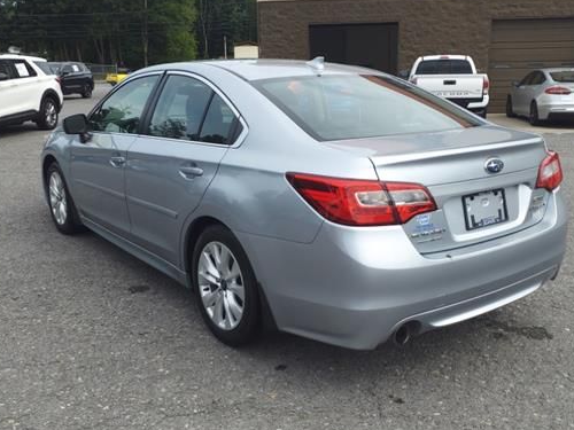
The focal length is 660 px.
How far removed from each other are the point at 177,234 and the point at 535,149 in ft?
6.66

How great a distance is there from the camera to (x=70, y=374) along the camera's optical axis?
3402 mm

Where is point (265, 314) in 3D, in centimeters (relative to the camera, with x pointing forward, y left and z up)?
(326, 11, -50)

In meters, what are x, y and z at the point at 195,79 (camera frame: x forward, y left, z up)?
(4.03, 0.56, 0.83)

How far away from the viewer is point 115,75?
5619 cm

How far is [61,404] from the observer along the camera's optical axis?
123 inches

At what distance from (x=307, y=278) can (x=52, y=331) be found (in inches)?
71.6

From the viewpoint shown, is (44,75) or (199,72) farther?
(44,75)

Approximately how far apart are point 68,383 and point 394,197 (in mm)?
1879

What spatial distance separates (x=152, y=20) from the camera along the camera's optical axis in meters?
70.3

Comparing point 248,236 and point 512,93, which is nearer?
point 248,236

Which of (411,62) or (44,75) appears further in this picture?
(411,62)

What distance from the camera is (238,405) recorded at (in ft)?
10.0

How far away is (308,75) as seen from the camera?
3.96m

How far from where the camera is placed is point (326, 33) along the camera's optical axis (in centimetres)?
2030

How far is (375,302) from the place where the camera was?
282cm

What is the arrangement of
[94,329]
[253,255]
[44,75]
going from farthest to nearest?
[44,75], [94,329], [253,255]

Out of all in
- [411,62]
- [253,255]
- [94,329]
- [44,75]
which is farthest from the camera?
[411,62]

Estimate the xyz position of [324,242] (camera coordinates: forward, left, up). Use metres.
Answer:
(2.86, -0.16, -0.12)

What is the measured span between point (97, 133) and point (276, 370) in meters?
2.54

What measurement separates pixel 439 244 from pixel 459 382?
2.48 ft

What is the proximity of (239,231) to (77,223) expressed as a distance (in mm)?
2955

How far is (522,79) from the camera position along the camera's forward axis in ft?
56.8
